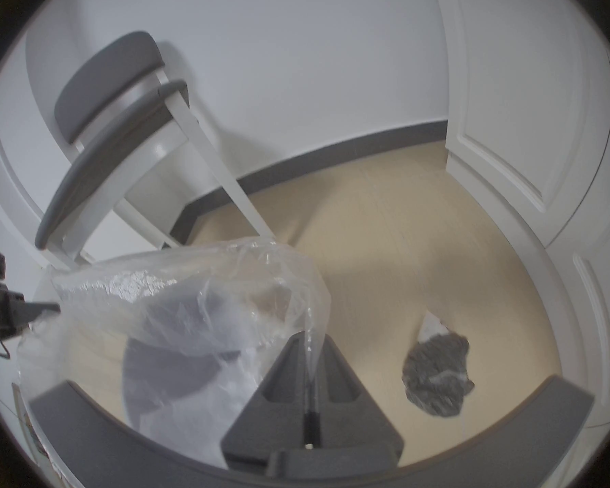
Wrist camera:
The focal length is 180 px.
distance from camera to the point at (x=217, y=147), in cm? A rough figure will do. 57 centimeters.
30 centimeters — is the point at (x=398, y=146) closer than that to the camera? (yes/no) No.
Along the camera's optical axis, how much farther is the point at (x=296, y=171) than the point at (x=425, y=219), in cm? A rough figure will do. 29 centimeters.
